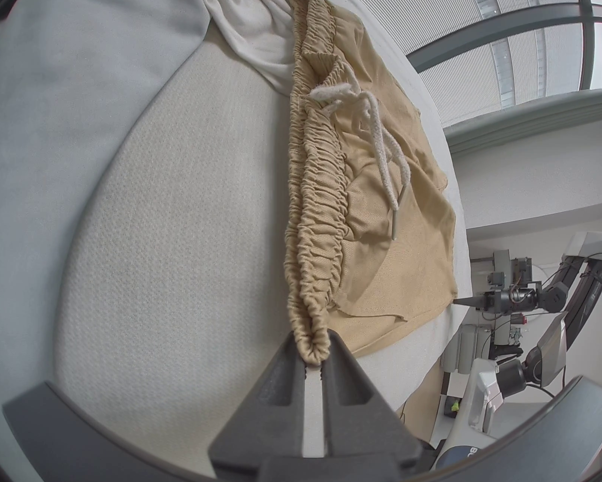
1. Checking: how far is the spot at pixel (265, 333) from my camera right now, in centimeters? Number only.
9.2
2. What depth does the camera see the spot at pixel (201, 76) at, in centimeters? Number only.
8.2
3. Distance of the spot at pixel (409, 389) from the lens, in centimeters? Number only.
20.9
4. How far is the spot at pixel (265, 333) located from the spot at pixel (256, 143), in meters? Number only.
0.104
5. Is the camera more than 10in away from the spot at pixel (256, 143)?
No.
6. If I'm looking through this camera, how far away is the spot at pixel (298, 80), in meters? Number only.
0.104
